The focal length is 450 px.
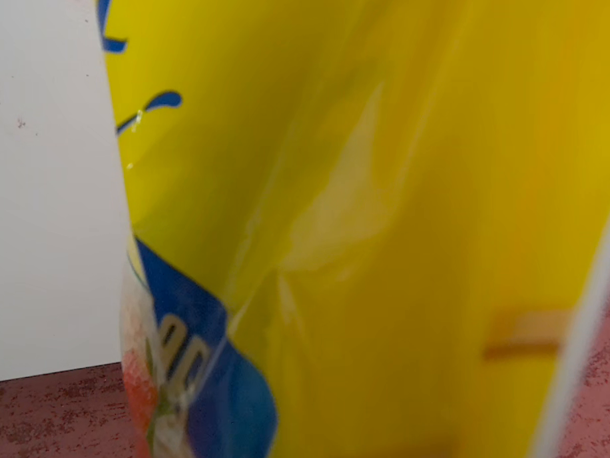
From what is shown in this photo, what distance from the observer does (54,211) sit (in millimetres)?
357

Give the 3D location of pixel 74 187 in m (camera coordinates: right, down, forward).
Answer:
(-0.182, -0.031, 0.349)

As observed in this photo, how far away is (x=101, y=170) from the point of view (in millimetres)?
348

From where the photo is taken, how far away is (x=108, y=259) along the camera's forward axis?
42.3 cm

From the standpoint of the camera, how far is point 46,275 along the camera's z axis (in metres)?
0.402

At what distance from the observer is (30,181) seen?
32.8cm

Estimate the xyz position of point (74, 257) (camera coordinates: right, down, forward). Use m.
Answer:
(-0.208, 0.024, 0.402)

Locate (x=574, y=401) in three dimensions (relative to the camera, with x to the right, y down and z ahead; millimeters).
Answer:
(310, 185, 530)

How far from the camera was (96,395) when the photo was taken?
596mm

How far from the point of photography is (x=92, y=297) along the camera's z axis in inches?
17.80

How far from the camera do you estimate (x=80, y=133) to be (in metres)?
0.318

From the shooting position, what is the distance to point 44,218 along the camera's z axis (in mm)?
357
